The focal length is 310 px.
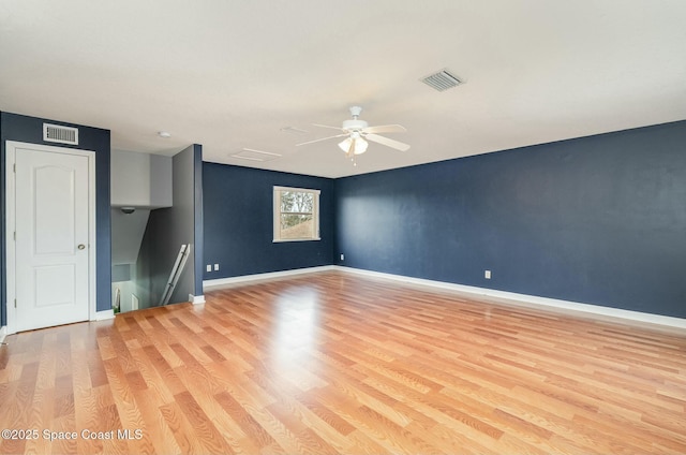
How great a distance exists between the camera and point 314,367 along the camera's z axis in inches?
105

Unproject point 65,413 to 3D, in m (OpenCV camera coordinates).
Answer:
(-1.79, 1.20, 1.98)

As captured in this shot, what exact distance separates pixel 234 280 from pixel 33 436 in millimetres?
4677

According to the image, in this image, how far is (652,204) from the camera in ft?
13.0

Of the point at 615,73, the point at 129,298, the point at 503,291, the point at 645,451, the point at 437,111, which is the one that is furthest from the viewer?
the point at 129,298

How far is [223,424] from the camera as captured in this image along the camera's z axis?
1.89 metres

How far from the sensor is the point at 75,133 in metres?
3.84

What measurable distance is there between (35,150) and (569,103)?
19.7ft

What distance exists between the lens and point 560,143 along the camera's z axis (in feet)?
15.3

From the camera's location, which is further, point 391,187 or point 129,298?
point 129,298

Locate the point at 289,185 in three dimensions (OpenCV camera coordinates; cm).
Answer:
(-128, -102, 742)

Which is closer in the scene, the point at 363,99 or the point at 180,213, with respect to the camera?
the point at 363,99

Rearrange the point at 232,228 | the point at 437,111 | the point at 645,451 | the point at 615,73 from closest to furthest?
the point at 645,451 < the point at 615,73 < the point at 437,111 < the point at 232,228

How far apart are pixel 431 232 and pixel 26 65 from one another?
592cm

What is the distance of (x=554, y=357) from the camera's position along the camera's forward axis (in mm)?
2885

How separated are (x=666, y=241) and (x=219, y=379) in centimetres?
535

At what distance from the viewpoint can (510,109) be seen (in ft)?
11.2

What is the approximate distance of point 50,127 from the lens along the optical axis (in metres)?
3.69

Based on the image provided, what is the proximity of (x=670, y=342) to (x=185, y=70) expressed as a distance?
214 inches

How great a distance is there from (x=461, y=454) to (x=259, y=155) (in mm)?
5126

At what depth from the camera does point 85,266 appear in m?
3.91

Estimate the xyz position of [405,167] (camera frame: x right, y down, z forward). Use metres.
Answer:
(1.37, -1.30, 6.73)

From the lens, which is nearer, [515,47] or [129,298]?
[515,47]
